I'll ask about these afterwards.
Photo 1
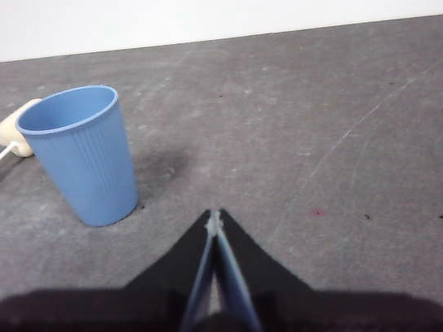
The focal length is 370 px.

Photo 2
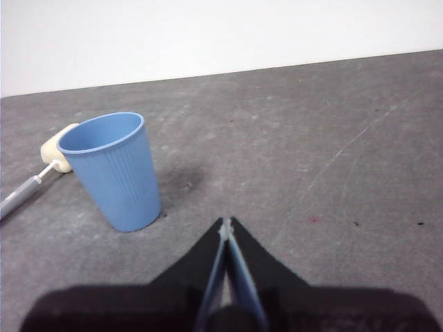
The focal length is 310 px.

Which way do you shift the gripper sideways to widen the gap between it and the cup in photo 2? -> Right.
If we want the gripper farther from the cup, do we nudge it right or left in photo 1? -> Right.
